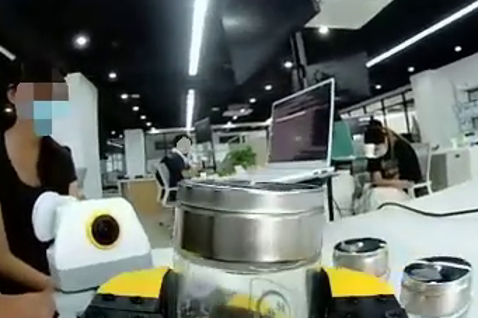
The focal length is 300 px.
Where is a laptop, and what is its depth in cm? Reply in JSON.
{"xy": [299, 157], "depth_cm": 85.8}
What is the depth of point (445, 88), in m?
4.891
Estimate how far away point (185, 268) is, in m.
0.086
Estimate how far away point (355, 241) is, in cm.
21.8
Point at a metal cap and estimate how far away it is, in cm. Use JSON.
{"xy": [240, 222], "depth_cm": 8.0}
